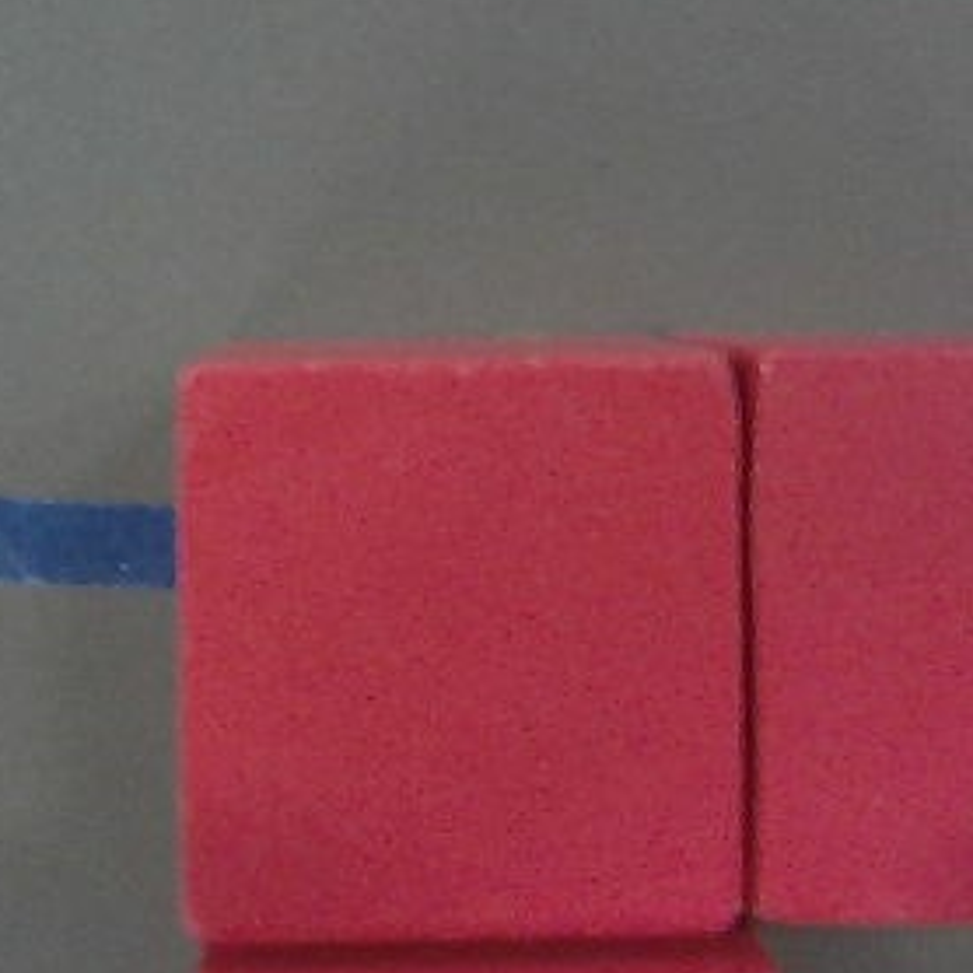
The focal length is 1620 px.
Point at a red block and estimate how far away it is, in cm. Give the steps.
Position in the image: (463, 551)
Edge pixels: (462, 348), (462, 936)
Apparent span = 936 - 348 = 588 px
True span ≈ 5.1 cm
Distance from the camera = focal length · true span / apparent span = 1620 · 5.1 / 588 = 14.1 cm
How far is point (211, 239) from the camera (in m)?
0.191
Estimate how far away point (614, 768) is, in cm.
14.3
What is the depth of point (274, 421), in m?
0.143
